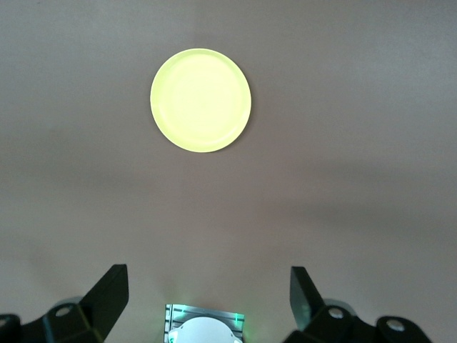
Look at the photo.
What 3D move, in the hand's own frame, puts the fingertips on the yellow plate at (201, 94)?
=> Left 4.0 cm, up 16.2 cm and forward 36.9 cm
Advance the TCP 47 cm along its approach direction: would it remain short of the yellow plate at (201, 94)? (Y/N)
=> N
